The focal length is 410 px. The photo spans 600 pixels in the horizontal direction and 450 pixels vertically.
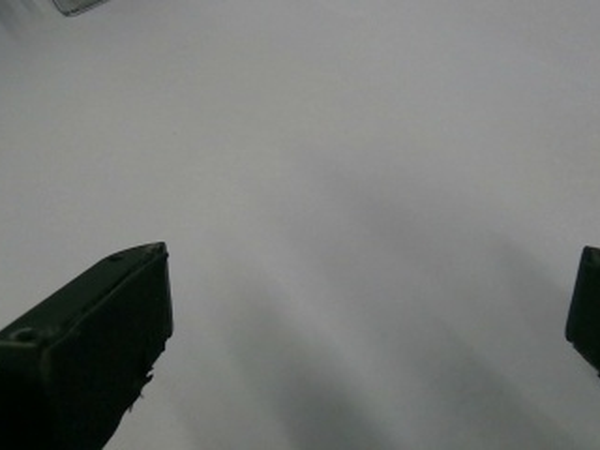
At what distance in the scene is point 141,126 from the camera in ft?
0.690

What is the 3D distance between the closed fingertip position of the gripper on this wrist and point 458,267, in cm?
4.6

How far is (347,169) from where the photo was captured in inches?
6.68

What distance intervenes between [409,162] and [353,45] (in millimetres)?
90

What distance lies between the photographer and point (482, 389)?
11.4 cm

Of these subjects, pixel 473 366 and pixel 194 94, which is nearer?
pixel 473 366

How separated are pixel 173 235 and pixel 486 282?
0.119 metres

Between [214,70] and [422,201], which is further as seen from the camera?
[214,70]

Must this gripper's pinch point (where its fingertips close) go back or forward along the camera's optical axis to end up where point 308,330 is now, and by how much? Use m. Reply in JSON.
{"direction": "forward", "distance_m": 0.022}

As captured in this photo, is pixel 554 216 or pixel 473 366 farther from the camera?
pixel 554 216

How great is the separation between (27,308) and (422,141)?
0.555ft

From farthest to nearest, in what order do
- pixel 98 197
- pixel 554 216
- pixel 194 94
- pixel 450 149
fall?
pixel 194 94 → pixel 98 197 → pixel 450 149 → pixel 554 216

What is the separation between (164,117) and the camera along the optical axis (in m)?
0.211

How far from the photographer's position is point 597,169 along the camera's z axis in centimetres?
14.8

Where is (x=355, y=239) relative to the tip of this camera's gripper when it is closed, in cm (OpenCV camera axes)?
(0.4, -0.1, 3.8)

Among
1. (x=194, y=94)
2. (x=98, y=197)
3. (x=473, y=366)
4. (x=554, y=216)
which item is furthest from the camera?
(x=194, y=94)

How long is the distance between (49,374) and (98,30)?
28.5 centimetres

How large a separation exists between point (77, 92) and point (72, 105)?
12 millimetres

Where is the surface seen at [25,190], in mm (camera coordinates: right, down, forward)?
(-128, -16, 198)

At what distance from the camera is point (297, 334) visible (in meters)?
0.133

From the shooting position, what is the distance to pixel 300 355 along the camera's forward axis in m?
0.130

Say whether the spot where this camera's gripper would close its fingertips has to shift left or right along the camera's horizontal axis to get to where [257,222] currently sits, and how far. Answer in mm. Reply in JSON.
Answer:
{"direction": "left", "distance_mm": 33}

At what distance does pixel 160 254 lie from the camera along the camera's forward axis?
0.084 metres

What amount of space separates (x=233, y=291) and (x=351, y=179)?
0.065 m

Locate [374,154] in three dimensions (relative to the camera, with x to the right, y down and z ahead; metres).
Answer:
(0.032, -0.030, 0.172)

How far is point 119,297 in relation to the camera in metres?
0.070

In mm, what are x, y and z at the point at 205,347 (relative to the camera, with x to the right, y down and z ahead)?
(-31, 41, 137)
